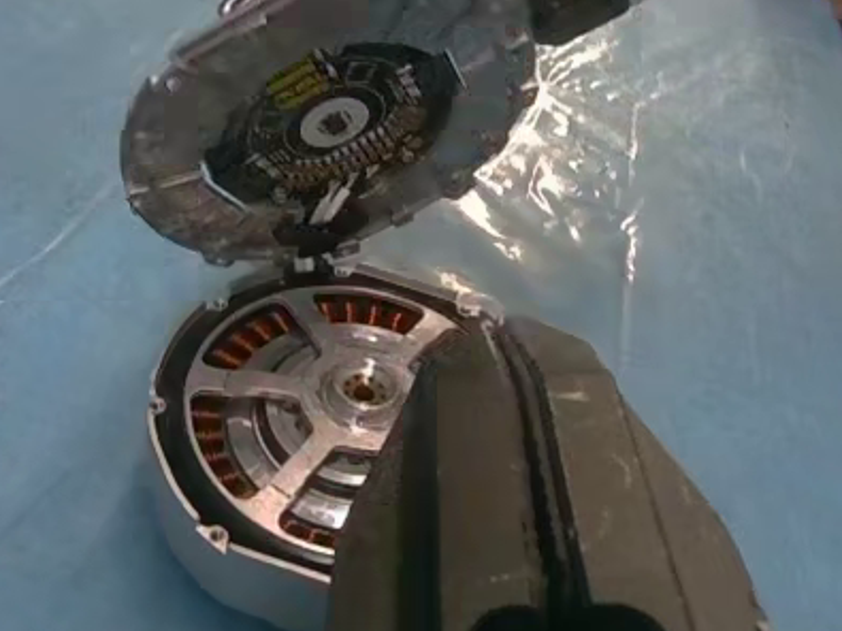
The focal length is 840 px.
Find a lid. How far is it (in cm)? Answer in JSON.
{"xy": [348, 101], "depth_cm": 17.3}
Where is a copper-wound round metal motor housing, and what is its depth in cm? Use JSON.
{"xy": [282, 384], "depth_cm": 18.4}
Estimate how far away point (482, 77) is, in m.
0.18
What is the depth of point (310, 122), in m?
0.17
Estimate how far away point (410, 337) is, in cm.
20.2
